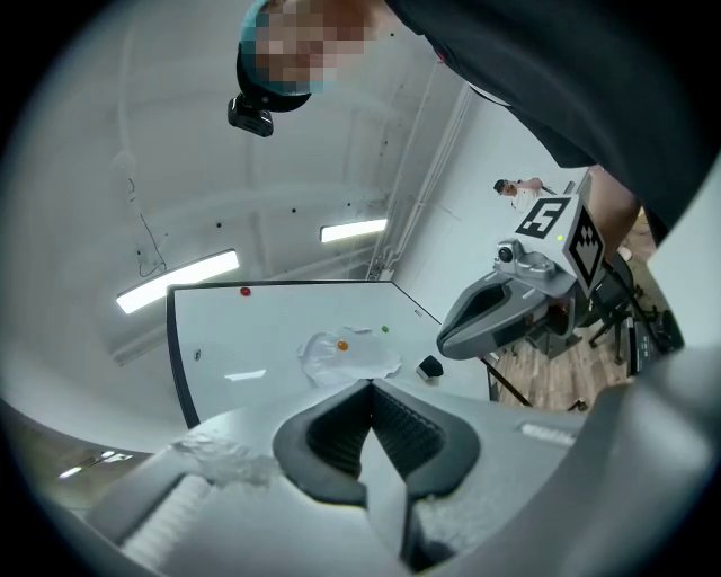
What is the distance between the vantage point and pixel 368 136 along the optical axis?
2209 mm

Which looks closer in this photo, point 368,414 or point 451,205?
point 368,414

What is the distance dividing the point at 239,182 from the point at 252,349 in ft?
7.32

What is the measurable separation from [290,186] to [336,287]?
2109mm

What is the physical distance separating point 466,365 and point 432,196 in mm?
3322

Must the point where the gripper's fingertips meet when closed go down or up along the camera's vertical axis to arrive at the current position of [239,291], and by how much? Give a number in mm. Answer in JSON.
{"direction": "up", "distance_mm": 53}

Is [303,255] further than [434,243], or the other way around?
[434,243]

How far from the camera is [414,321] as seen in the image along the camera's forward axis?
2.878 ft

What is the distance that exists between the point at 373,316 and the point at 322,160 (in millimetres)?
2485

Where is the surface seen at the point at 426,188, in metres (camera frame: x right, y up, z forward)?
(1.074, 1.776, 2.595)

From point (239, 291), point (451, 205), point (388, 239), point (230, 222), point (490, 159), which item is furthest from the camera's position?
point (388, 239)

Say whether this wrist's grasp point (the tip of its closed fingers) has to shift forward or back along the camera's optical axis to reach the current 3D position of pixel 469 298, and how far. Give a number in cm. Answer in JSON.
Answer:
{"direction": "forward", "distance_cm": 6.3}

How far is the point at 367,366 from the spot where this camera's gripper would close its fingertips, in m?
0.36

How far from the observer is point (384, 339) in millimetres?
599

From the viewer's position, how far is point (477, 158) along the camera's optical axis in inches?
85.51

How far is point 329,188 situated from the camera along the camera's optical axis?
8.032 feet

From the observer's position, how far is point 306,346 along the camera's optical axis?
1.253 feet

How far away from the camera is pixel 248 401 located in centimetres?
22.6

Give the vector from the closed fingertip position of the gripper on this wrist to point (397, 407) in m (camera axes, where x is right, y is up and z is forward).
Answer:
(0.009, -0.006, -0.034)

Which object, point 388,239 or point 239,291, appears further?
point 388,239

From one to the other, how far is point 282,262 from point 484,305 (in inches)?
117.49

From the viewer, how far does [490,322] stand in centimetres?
12.5

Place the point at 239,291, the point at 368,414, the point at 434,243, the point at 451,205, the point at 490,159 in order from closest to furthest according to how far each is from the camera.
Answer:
the point at 368,414, the point at 239,291, the point at 490,159, the point at 451,205, the point at 434,243

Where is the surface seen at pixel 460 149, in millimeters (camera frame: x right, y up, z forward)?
(1718, 2548, 2286)

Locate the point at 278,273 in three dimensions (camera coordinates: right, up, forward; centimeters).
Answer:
(-148.3, 30.8, 276.2)

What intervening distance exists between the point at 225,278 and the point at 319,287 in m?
2.34

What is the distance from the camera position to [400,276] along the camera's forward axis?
4.13 meters
